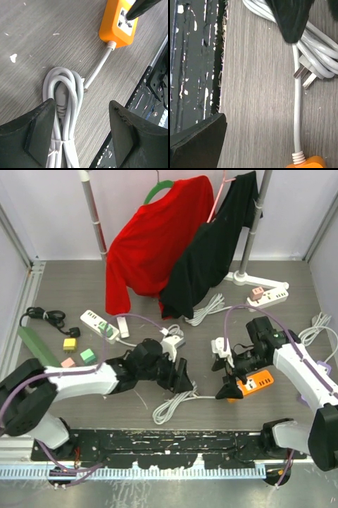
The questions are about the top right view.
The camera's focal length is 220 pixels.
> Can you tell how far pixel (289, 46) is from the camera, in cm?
~26.4 cm.
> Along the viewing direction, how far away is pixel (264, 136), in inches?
~10.2 in.
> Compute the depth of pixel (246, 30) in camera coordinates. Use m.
~0.284 m.
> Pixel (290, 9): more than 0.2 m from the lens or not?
No.
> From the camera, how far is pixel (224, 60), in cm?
~28.9 cm.
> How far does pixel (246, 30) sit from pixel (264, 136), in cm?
~13.3 cm.
